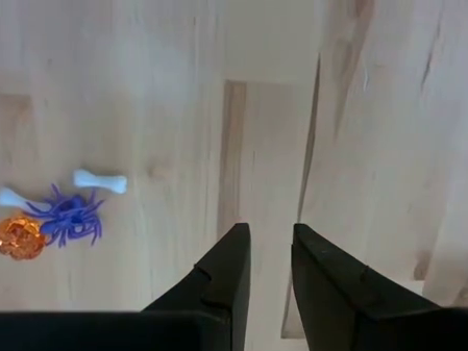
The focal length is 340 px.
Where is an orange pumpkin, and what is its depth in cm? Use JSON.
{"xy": [18, 237], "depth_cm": 16.4}
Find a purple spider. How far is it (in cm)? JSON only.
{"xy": [70, 217], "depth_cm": 16.6}
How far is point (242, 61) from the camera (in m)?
0.16
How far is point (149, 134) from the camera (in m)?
0.16
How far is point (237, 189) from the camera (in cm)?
17.7
